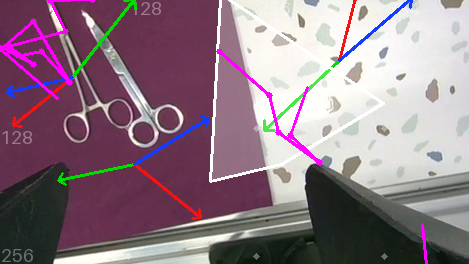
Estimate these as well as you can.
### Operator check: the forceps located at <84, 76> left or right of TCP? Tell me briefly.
Left!

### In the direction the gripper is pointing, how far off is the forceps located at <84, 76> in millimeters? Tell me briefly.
197 mm or so.

